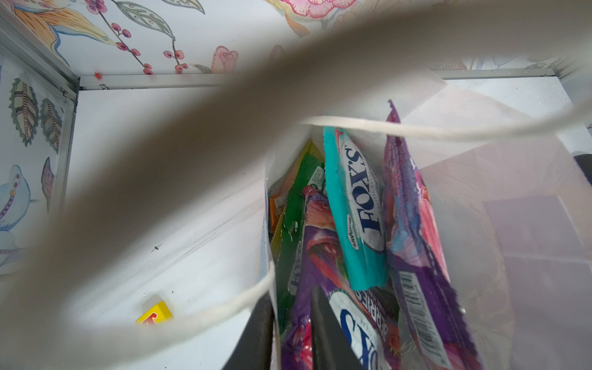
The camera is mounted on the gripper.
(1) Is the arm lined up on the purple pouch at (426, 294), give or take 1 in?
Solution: No
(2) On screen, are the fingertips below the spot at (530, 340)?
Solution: No
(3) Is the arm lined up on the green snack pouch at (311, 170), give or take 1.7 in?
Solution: Yes
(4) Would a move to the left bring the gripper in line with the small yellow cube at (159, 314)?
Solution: Yes
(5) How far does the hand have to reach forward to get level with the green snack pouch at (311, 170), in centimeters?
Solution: 12.8 cm
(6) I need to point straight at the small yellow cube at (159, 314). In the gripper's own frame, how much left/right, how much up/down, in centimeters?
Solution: Left 17.0 cm, down 17.6 cm
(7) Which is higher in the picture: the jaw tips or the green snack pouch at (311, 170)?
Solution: The green snack pouch at (311, 170)
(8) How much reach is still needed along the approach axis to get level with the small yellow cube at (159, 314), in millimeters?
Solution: 107 mm
